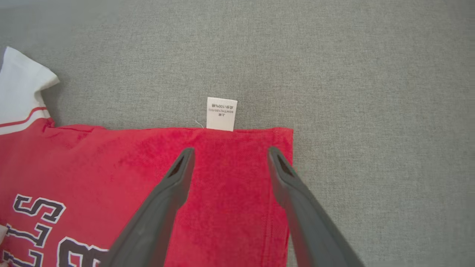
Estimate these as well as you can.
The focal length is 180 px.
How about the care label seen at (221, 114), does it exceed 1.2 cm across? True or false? True
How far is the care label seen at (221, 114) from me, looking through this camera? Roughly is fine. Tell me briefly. About 16 cm.
